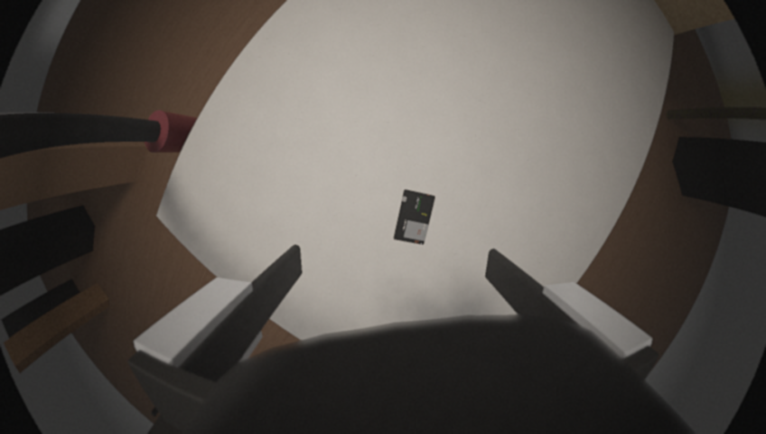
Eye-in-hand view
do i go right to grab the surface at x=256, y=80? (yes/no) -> No.
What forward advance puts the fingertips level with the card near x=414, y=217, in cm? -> 27.4 cm.
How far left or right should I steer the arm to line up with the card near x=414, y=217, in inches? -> Right by 1.7 in.
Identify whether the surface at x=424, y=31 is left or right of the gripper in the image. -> Right.
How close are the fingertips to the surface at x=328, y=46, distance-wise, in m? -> 0.389 m.
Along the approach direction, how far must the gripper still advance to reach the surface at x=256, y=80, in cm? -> 26.4 cm.
